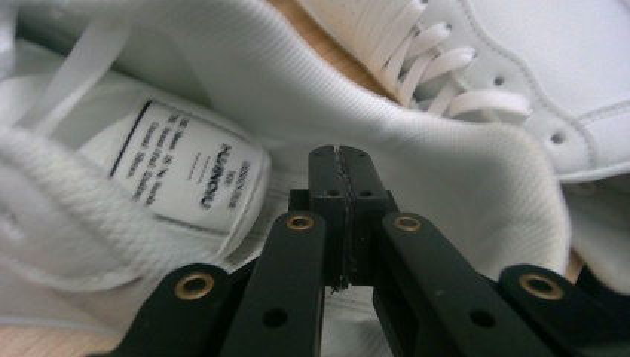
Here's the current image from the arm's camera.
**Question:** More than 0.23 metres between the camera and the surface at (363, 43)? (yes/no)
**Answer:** No

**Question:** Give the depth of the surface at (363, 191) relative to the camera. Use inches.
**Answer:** Roughly 3.5 inches

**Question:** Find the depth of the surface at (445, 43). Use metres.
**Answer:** Roughly 0.143 metres

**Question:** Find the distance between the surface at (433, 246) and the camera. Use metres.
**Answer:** Roughly 0.068 metres

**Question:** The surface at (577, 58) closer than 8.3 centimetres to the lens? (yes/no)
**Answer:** No

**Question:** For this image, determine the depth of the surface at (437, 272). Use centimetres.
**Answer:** Roughly 6.0 centimetres

